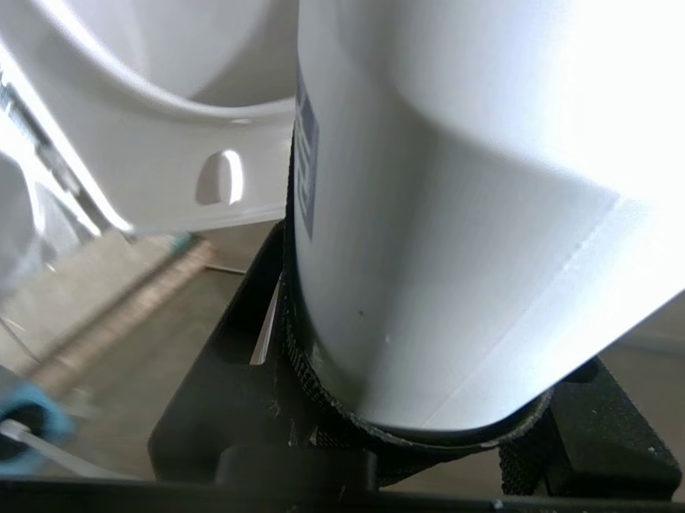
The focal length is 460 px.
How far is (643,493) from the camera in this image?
2.77 inches

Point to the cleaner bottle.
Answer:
(495,214)

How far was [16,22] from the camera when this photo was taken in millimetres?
282

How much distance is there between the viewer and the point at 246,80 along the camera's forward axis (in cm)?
27.4

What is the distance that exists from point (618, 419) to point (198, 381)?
0.238 ft

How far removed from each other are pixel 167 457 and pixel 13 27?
12.98 inches

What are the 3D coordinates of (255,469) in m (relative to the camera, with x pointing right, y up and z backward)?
(-0.012, -0.029, -0.062)

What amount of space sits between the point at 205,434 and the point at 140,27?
0.283 m

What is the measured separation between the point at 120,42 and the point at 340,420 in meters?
0.295

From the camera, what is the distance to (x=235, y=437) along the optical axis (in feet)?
0.233

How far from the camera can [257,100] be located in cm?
28.0

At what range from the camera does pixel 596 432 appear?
0.245 feet

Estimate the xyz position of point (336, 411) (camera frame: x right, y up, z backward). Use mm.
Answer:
(-1, -28, -84)

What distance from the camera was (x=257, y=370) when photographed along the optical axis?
0.268 feet

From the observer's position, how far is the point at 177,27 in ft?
0.883
